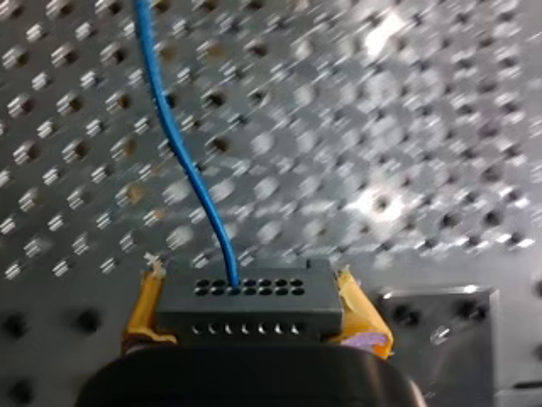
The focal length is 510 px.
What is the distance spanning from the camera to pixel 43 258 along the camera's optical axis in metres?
0.213

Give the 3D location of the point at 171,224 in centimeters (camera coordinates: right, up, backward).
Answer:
(-4.3, -0.9, -21.9)

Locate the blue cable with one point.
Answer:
[187, 161]

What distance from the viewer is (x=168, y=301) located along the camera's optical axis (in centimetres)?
11.5

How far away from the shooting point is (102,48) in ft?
0.696

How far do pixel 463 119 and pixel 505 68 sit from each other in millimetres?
29

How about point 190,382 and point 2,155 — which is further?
point 2,155

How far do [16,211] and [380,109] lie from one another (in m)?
0.162

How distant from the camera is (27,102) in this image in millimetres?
209

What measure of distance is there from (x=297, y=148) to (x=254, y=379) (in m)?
0.159

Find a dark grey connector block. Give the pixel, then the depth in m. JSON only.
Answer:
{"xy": [249, 309], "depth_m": 0.112}

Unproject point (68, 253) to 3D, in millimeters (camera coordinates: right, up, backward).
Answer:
(-87, -21, -214)

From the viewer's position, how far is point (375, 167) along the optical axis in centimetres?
22.9

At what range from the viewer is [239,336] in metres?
0.113

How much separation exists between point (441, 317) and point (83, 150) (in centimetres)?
17.3

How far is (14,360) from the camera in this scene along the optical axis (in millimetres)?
214

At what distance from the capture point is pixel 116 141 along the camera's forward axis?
214 mm

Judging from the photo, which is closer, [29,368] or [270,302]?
[270,302]

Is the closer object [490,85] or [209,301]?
[209,301]
